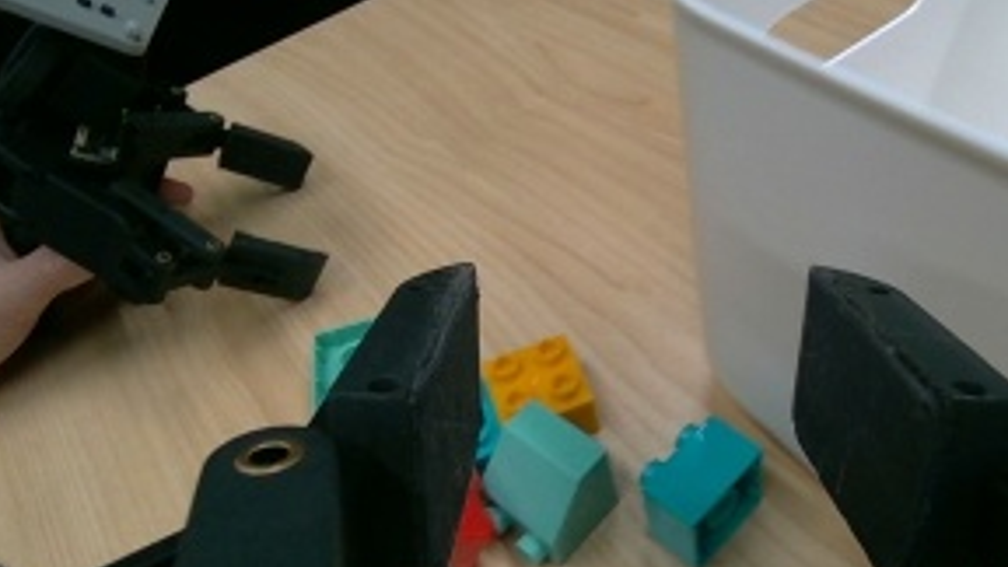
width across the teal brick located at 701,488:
4 cm
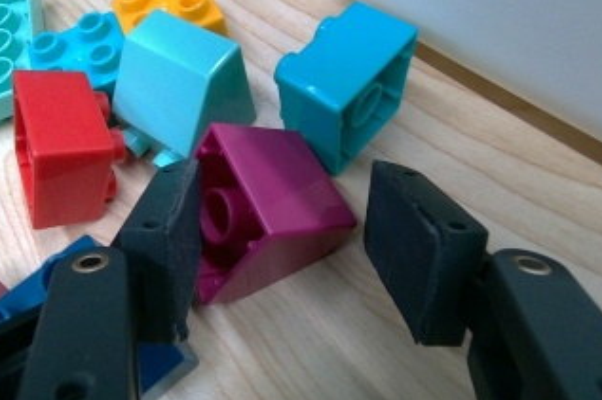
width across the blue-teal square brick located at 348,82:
4 cm
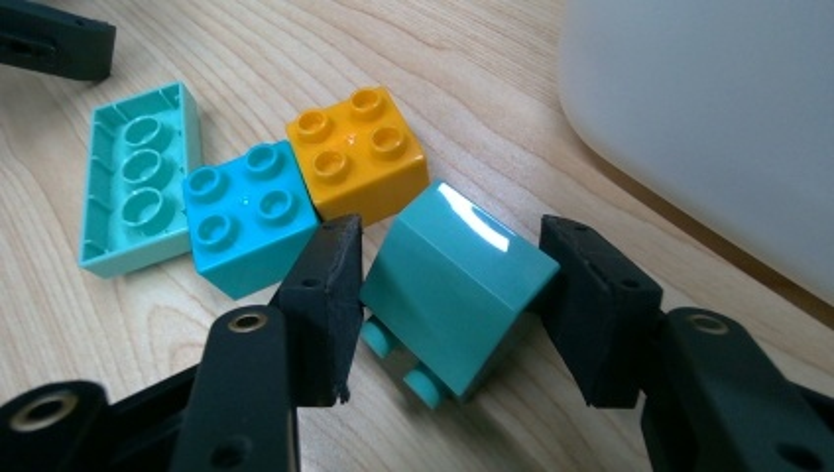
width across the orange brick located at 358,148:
3 cm
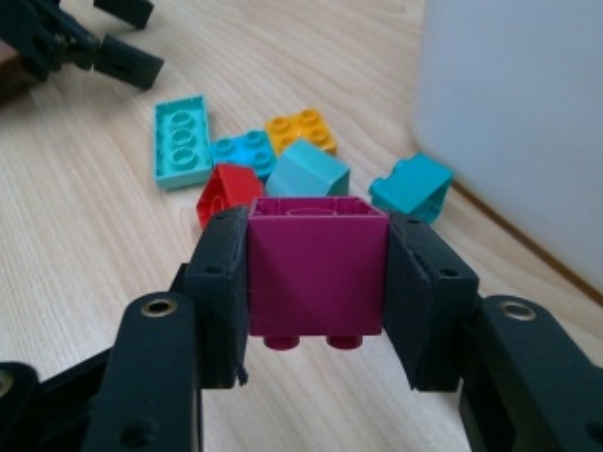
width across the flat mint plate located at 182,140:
3 cm
